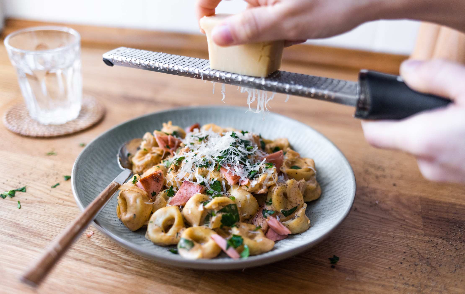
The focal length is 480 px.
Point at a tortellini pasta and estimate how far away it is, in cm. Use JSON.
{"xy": [217, 190], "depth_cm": 41.9}
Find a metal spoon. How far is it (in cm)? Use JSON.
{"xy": [82, 219], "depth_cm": 35.4}
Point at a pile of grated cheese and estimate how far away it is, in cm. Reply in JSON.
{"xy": [218, 158], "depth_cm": 43.1}
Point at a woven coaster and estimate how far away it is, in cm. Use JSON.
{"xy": [36, 129], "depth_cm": 55.4}
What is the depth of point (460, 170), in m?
0.331
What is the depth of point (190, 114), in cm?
55.7
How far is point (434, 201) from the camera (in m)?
0.470
